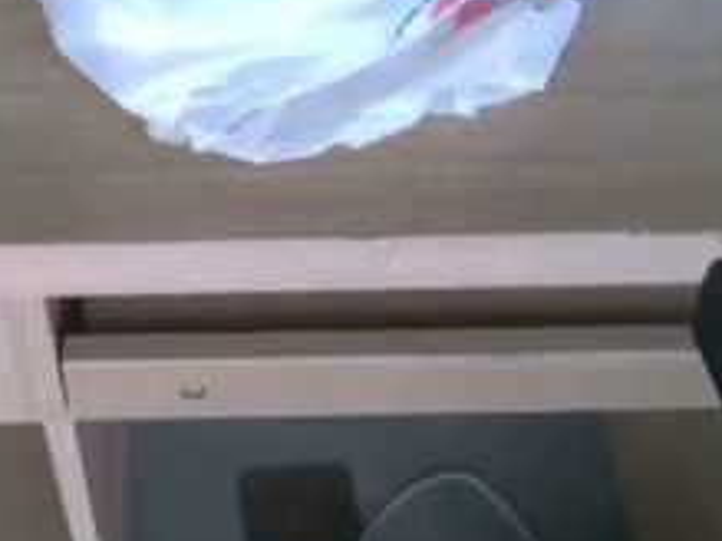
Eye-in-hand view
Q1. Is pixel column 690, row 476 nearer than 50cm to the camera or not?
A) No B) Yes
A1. A) No

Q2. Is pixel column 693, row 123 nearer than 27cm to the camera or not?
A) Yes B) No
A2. B) No

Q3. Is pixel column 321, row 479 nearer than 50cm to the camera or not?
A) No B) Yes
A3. A) No

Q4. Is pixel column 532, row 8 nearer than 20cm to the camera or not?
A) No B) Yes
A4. A) No

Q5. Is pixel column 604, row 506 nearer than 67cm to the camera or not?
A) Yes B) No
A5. B) No

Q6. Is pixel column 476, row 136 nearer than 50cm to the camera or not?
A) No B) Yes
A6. B) Yes

